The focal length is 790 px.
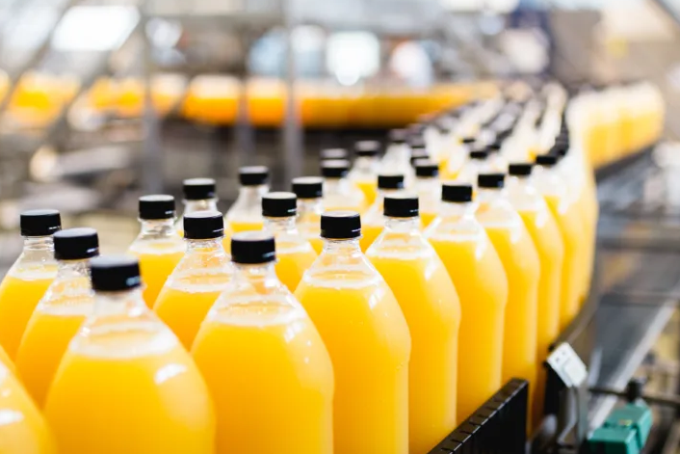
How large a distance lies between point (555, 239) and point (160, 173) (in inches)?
87.3

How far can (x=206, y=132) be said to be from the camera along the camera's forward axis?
3346 millimetres

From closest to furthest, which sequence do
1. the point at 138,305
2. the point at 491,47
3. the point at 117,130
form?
1. the point at 138,305
2. the point at 117,130
3. the point at 491,47

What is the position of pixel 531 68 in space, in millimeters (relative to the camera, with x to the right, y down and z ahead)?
(1319, -1089, 5492)

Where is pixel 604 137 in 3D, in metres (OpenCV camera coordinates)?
(0.89, -0.30, 2.69)

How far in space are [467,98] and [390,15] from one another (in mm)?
610

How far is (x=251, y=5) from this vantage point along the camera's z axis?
2674 millimetres

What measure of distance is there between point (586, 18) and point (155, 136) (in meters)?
2.73

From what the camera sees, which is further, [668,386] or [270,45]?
[270,45]

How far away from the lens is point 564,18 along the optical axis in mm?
4431

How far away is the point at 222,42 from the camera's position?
3.87m

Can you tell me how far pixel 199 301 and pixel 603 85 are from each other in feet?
9.58

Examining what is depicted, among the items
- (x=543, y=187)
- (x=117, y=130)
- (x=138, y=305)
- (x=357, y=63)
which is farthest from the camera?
(x=357, y=63)

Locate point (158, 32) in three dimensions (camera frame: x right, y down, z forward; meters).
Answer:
(-0.74, -0.79, 3.25)

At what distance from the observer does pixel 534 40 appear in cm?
574

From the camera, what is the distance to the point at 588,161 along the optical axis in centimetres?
222

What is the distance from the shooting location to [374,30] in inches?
143

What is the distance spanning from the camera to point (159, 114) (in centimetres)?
342

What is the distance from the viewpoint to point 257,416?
657mm

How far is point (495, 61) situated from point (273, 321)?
4.33 meters

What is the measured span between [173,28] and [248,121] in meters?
0.49

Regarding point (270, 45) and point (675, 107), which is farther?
point (270, 45)

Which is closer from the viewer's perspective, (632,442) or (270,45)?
(632,442)
